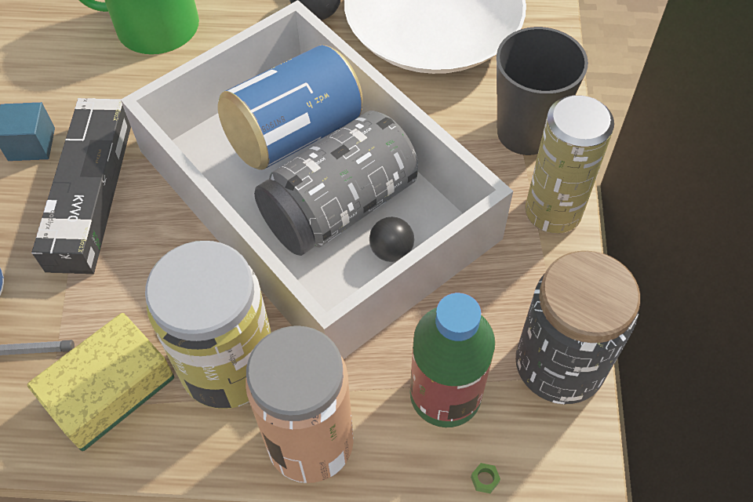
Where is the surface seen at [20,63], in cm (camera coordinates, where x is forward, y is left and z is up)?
(89.2, 37.4, 19.8)

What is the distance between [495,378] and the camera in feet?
2.299

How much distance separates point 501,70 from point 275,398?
1.213 feet

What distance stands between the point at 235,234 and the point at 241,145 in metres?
0.086

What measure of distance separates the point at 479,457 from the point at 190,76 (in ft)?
1.412

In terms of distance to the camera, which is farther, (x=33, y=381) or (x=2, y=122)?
(x=2, y=122)

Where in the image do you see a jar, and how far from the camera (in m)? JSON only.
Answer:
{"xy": [576, 326], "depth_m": 0.585}

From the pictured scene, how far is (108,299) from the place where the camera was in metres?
0.743

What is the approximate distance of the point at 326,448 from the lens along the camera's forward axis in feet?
1.957

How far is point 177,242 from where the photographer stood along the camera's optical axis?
773 mm

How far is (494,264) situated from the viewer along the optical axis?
0.758m

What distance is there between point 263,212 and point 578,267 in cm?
28.8

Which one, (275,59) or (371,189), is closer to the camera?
(371,189)

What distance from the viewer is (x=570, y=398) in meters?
0.673

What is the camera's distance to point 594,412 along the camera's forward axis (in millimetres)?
684

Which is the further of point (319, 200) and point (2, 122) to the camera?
point (2, 122)

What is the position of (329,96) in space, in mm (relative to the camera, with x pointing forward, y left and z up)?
(728, 41, 133)

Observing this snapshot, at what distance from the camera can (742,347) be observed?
103.8 cm
